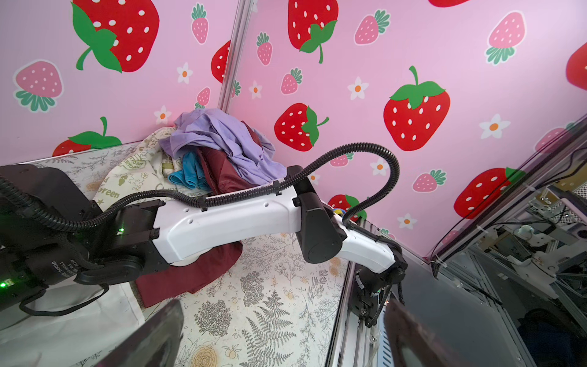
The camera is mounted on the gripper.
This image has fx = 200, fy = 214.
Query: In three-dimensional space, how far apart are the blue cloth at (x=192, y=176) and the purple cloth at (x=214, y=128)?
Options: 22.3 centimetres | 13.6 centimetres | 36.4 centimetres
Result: 13.6 centimetres
